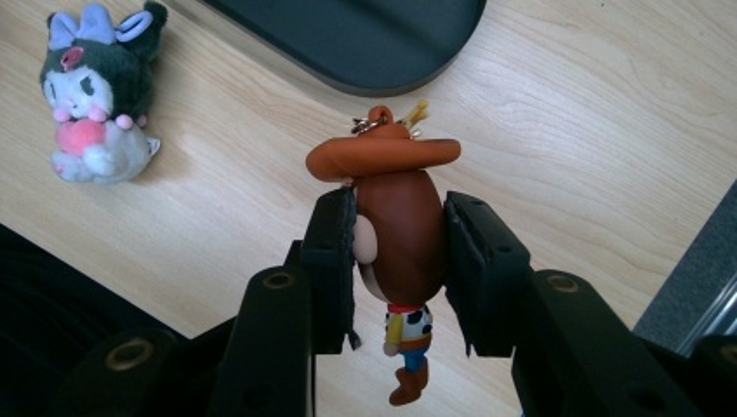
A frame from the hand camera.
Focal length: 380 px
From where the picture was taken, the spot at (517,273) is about 3 in away.
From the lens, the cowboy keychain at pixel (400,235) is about 4 in away.
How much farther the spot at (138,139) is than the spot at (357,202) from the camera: 7 in.
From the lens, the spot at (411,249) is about 4 in away.
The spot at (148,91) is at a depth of 11 in.
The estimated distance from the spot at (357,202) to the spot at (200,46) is 10 in.
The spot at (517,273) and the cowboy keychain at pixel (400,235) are 1 in apart.
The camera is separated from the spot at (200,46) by 11 in.
